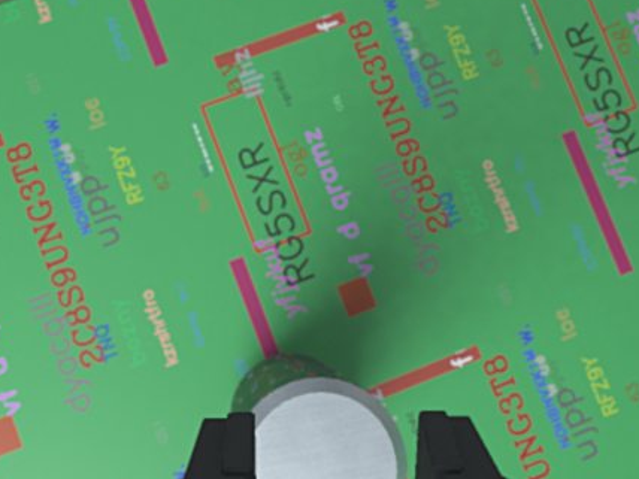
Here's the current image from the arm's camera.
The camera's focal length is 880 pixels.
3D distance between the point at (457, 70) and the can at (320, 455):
21.8 cm
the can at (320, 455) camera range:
26.4 cm
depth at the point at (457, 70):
41.6 cm
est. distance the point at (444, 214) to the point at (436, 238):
1.2 cm
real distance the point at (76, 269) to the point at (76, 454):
8.0 cm
